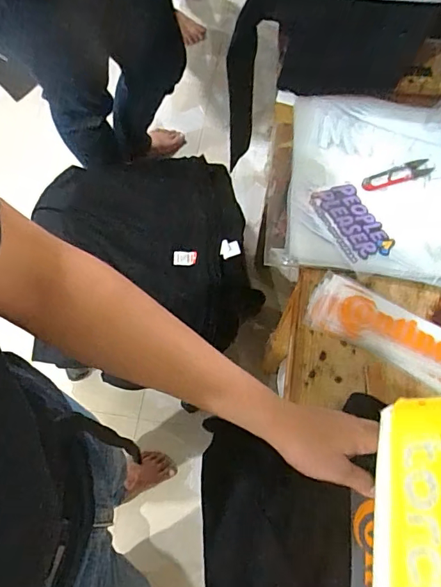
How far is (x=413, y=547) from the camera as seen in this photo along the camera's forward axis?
162 mm

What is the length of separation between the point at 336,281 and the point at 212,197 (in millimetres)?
558

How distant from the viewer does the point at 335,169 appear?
0.68m

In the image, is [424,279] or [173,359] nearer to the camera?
[173,359]

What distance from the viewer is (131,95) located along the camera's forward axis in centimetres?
125.2

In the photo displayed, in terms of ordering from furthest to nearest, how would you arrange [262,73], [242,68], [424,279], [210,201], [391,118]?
[262,73], [210,201], [242,68], [391,118], [424,279]

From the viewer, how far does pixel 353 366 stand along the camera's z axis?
57.2 centimetres

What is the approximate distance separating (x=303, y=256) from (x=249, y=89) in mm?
462

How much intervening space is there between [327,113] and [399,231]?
0.747 ft

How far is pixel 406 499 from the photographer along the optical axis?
170 mm

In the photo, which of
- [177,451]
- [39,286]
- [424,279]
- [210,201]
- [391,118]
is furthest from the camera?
[177,451]

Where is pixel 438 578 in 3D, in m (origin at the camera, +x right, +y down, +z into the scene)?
(0.080, 0.104, 0.151)

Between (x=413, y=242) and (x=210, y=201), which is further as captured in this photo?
(x=210, y=201)

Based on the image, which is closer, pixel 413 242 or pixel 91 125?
pixel 413 242

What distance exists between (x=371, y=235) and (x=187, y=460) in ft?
2.90

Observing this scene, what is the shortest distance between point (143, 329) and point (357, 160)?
496 mm

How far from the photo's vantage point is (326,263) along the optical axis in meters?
0.62

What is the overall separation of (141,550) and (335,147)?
43.82 inches

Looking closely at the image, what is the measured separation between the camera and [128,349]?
0.35 metres

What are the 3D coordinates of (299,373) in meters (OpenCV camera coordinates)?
(0.105, 0.107, 0.575)

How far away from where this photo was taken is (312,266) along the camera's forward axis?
629 millimetres

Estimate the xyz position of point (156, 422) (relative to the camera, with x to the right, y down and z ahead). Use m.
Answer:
(-0.188, 0.382, 1.271)

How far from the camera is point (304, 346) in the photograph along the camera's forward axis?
1.927 ft
